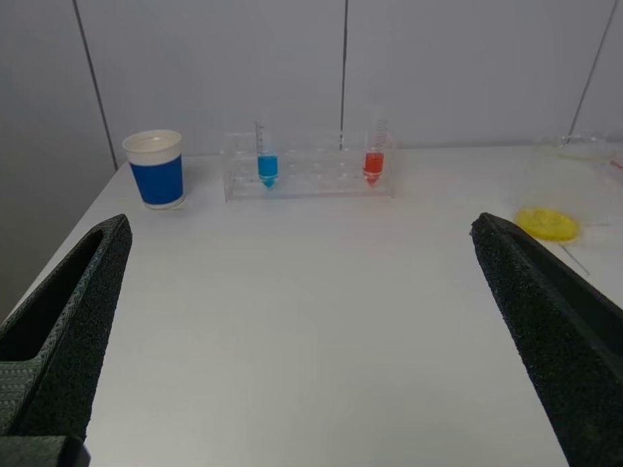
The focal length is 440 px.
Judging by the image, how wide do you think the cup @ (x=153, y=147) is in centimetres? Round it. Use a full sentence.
Width-wise, the cup @ (x=153, y=147) comes in at 6 cm.
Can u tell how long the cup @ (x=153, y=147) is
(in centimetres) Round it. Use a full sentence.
Tip to tip, the cup @ (x=153, y=147) measures about 11 cm.
